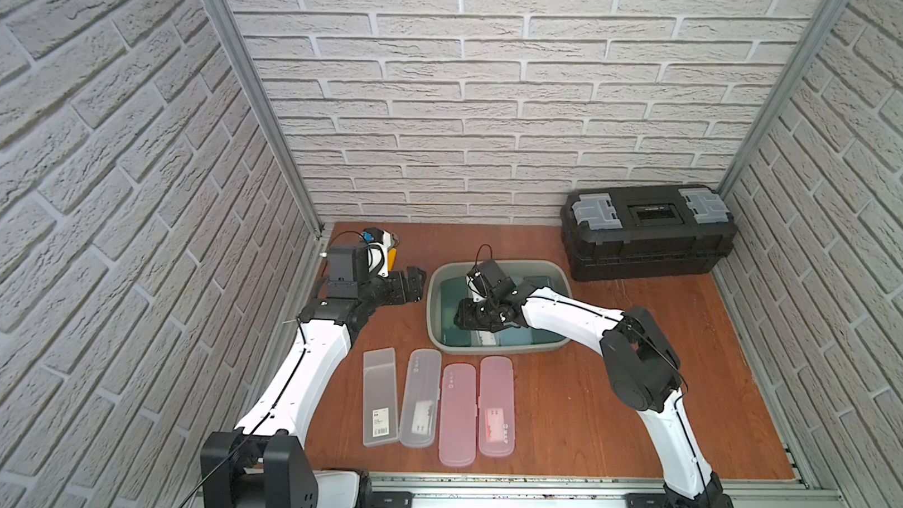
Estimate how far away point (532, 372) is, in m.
0.944
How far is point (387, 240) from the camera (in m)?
0.771
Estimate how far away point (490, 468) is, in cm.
81.4
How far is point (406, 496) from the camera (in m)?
0.772
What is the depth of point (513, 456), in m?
0.823
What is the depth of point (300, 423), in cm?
45.3
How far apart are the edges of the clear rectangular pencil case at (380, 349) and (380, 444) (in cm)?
20.9
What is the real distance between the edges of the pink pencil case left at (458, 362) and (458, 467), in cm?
22.0
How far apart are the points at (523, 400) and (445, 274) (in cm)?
36.8
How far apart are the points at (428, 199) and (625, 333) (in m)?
0.772
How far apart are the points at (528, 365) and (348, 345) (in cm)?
49.4
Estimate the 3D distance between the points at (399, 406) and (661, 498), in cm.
55.2
